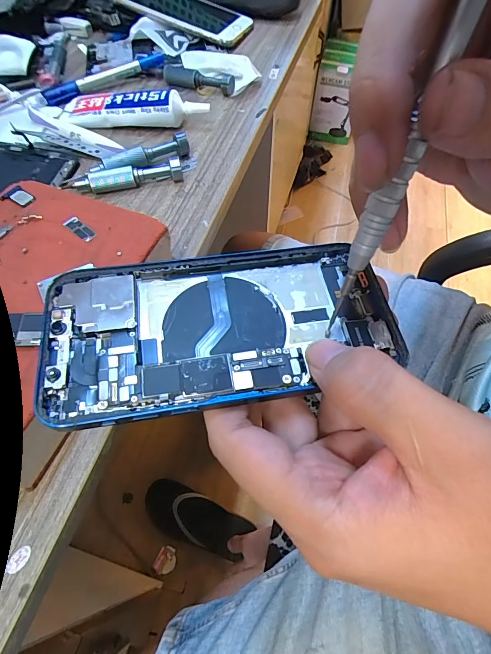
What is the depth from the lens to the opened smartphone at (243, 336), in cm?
15.6
